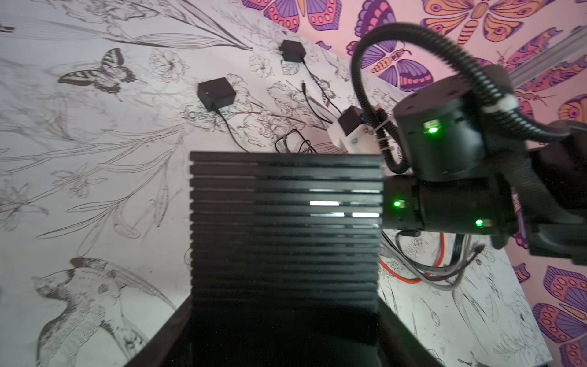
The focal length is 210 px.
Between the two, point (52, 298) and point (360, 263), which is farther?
point (52, 298)

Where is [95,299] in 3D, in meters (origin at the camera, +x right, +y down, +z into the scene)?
(-0.177, 0.108, 0.197)

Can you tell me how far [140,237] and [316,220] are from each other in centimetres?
23.7

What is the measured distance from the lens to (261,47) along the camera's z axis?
0.451 metres

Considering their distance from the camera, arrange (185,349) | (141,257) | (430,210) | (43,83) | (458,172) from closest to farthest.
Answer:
(185,349) < (458,172) < (430,210) < (141,257) < (43,83)

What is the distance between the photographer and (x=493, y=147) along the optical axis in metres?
0.136

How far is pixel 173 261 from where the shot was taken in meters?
0.235

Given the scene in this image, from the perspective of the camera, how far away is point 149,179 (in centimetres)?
25.6

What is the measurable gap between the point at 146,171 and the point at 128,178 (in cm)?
2.0

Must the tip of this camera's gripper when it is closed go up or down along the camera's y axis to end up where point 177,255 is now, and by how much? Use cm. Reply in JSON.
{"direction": "down", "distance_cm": 3.1}

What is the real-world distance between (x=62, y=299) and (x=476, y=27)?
3.056 ft

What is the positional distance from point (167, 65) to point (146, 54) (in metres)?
0.030

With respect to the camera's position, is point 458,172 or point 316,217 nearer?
point 316,217

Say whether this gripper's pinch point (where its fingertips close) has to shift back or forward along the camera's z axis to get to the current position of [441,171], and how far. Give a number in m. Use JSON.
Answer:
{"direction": "forward", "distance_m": 0.058}

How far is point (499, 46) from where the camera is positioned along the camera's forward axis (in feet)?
1.932

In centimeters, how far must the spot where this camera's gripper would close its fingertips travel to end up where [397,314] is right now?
35.1

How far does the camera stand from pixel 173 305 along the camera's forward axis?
0.220 m

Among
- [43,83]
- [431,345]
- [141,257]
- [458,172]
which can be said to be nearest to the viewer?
[458,172]

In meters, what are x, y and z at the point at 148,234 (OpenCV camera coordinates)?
(-0.151, 0.059, 0.234)

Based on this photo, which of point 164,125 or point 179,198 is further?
point 164,125

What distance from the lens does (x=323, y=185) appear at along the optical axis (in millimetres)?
70

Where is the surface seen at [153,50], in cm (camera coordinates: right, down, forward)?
(-20.4, -19.1, 32.7)

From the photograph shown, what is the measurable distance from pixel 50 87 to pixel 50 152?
0.273 feet

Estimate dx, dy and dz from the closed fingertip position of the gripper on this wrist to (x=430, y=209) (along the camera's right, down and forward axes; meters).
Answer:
(0.130, -0.026, 0.085)

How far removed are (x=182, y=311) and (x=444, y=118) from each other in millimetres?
175

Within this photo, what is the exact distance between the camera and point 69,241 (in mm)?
203

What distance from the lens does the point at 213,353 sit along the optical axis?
0.241ft
